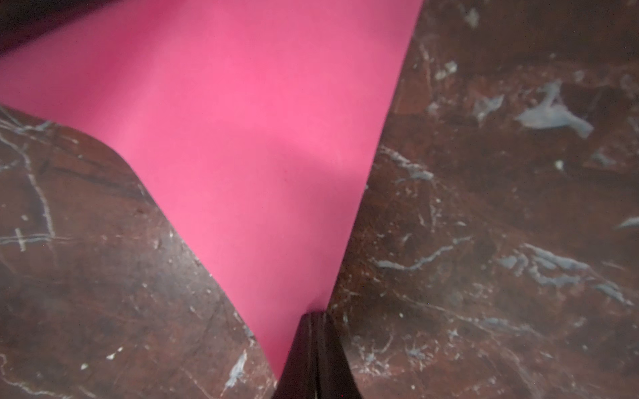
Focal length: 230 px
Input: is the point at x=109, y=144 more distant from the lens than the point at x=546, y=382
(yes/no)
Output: No.
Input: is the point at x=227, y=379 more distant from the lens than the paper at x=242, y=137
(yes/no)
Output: Yes.
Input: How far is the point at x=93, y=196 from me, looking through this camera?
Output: 0.084 m from the camera.
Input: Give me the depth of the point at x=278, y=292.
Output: 0.094 m from the camera.
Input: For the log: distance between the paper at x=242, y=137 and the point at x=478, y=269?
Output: Looks like 0.103 m.
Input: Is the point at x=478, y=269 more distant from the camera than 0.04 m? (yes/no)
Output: Yes.
